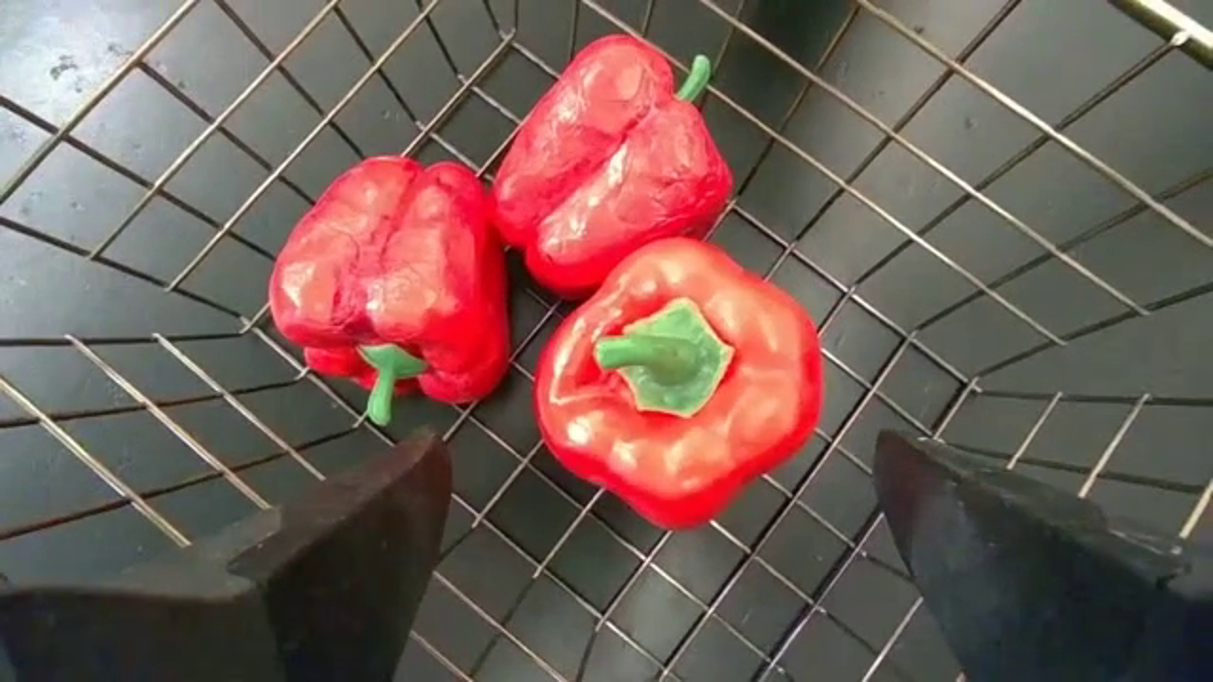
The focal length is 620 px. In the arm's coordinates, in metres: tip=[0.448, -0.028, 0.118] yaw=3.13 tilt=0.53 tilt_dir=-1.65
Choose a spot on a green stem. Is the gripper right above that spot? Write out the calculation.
Green stem: at (702, 65)
Where the gripper would land: (646, 456)
Gap right in the image ~ 0.022 m
Gap up in the image ~ 0.124 m
Image right, in the arm's axes = (cos(yaw), sin(yaw)) = (cos(3.13), sin(3.13)) = (-1.000, 0.012)
Image up, in the arm's axes = (-sin(yaw), cos(yaw)) = (-0.012, -1.000)
Move = gap right * image right + gap up * image up = 0.022 * (-1.000, 0.012) + 0.124 * (-0.012, -1.000) = (-0.023, -0.124) m
Goal = tip + move = (0.448, -0.028) + (-0.023, -0.124) = (0.425, -0.152) m
Distance to move = sqrt((-0.023)**2 + (-0.124)**2) = 0.126 m
Lined up (within 0.02 m)? 0.126 >= 0.02, so no
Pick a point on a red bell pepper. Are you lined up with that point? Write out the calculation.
Red bell pepper: at (389, 268)
Where the gripper would land: (646, 456)
Gap right in the image ~ -0.072 m
Gap up in the image ~ 0.053 m
Image right, in the arm's axes = (cos(yaw), sin(yaw)) = (cos(3.13), sin(3.13)) = (-1.000, 0.012)
Image up, in the arm's axes = (-sin(yaw), cos(yaw)) = (-0.012, -1.000)
Move = gap right * image right + gap up * image up = -0.072 * (-1.000, 0.012) + 0.053 * (-0.012, -1.000) = (0.071, -0.054) m
Goal = tip + move = (0.448, -0.028) + (0.071, -0.054) = (0.519, -0.082) m
Distance to move = sqrt(0.071**2 + (-0.054)**2) = 0.089 m
Lined up (within 0.02 m)? 0.089 >= 0.02, so no
